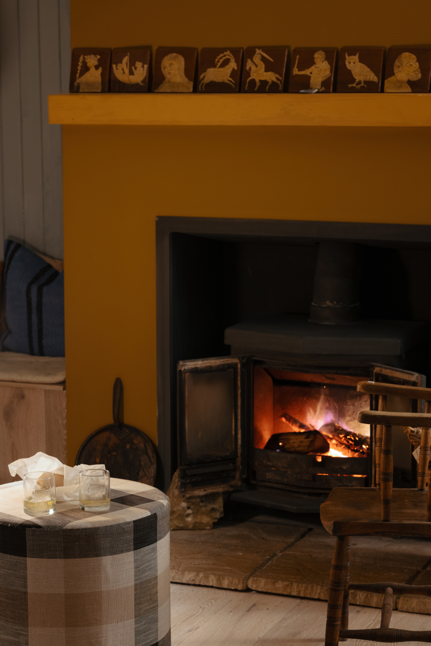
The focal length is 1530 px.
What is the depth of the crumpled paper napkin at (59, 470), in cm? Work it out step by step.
Edges: (8, 465), (105, 468)
Real size ≈ 25.4 cm
Apparent size = √((105 − 8)² + (468 − 465)²) = 97 px
Distance = focal length × real size / apparent size = 1530 × 25.4 / 97 = 400.6 cm
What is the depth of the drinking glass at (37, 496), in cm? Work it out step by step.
Edges: (39, 471), (39, 516)
Real size ≈ 10.7 cm
Apparent size = 516 − 471 = 45 px
Distance = focal length × real size / apparent size = 1530 × 10.7 / 45 = 363.8 cm
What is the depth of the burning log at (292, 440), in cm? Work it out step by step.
Edges: (263, 447), (329, 447)
Real size ≈ 25.9 cm
Apparent size = 329 − 263 = 66 px
Distance = focal length × real size / apparent size = 1530 × 25.9 / 66 = 600.4 cm
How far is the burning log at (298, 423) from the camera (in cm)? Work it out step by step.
Edges: (281, 414), (313, 430)
Real size ≈ 14.3 cm
Apparent size = √((313 − 281)² + (430 − 414)²) = 36 px
Distance = focal length × real size / apparent size = 1530 × 14.3 / 36 = 607.8 cm
